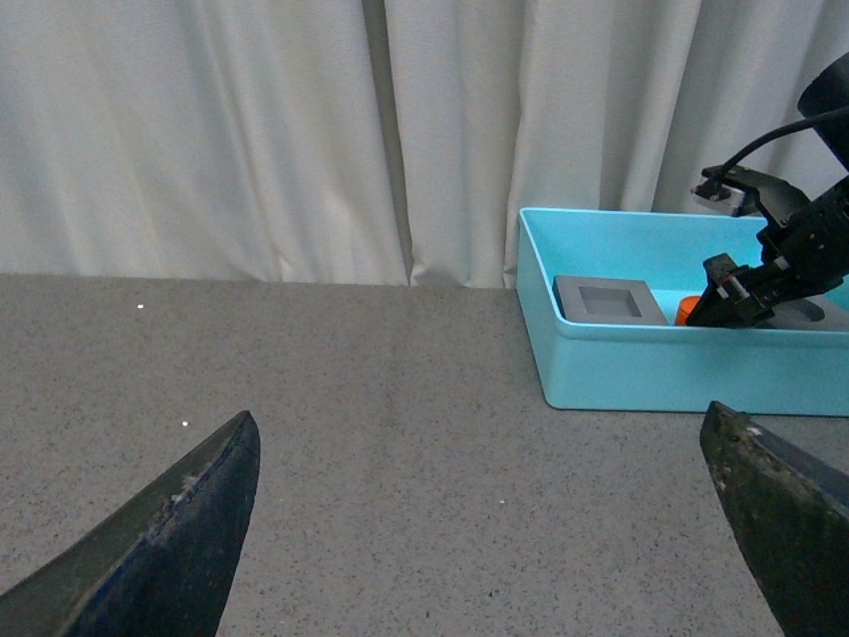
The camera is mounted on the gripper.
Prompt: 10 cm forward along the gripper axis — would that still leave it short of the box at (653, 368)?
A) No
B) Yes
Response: B)

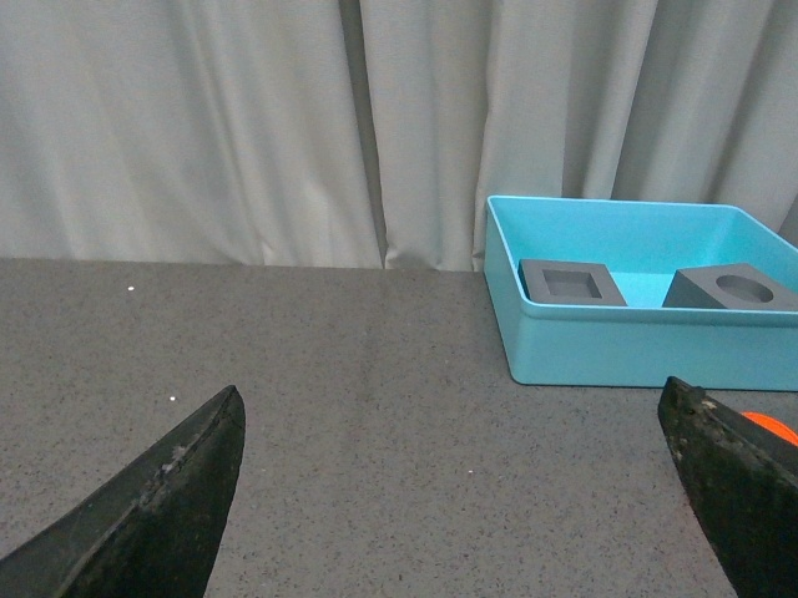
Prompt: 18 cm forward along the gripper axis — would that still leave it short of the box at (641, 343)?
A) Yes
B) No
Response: A)

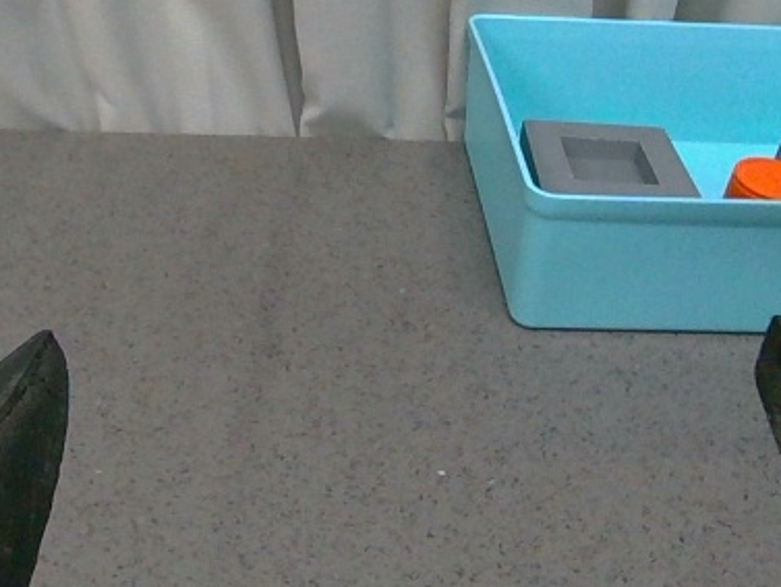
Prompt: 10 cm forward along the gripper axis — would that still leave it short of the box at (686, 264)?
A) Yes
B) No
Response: A)

